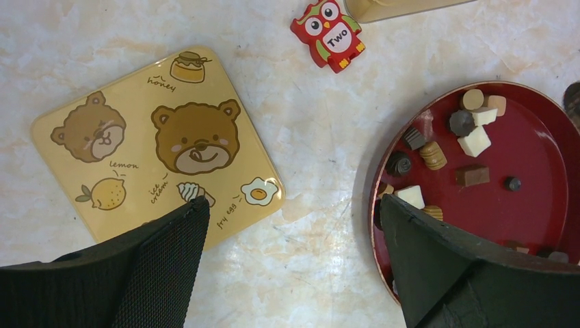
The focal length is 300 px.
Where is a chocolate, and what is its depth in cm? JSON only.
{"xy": [472, 174], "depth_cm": 33.9}
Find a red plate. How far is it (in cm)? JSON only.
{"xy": [530, 215], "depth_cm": 38.0}
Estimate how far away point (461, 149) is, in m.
0.350
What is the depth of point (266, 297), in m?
0.326
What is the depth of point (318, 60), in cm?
30.4
